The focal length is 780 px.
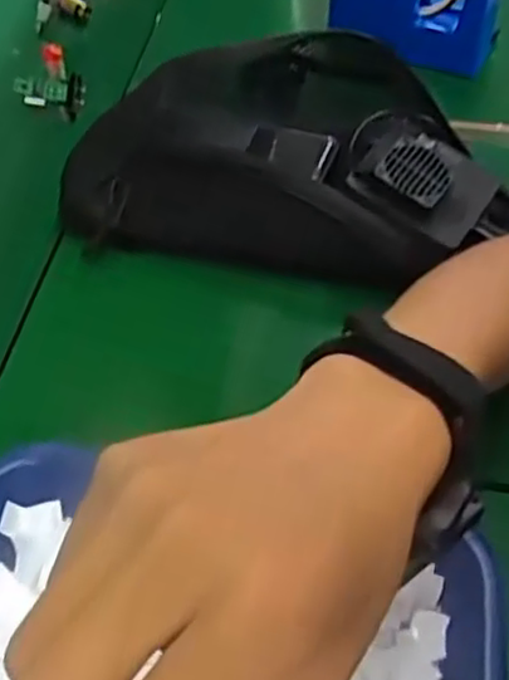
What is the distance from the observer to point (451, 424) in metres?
0.244

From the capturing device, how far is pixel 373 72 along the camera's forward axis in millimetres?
557

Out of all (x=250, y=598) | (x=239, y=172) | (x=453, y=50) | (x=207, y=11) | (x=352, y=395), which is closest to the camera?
(x=250, y=598)

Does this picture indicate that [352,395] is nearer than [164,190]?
Yes

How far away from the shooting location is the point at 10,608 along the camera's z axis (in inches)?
14.23

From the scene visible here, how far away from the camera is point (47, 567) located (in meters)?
0.372

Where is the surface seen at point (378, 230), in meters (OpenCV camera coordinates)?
(0.075, -0.066, 0.463)

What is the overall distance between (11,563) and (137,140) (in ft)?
0.885

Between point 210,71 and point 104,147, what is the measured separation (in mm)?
112

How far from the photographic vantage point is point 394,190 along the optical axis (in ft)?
1.465

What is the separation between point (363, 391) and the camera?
0.802 feet

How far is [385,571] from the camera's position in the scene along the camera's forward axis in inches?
8.05

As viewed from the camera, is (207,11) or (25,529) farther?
(207,11)

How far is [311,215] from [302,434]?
27.0 cm

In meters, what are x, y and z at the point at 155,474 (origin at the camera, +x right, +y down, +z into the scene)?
(-0.024, 0.033, 0.190)

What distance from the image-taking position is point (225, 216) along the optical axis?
48.8 centimetres

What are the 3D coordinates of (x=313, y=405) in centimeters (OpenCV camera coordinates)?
(1.8, 2.0, 23.6)

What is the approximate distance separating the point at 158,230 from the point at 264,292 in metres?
0.082

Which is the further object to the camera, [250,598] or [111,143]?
[111,143]

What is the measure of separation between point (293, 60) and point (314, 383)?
0.383 m

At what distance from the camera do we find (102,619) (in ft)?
0.552

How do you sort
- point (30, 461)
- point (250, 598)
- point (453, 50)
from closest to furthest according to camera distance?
point (250, 598), point (30, 461), point (453, 50)

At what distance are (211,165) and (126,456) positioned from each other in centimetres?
31.2
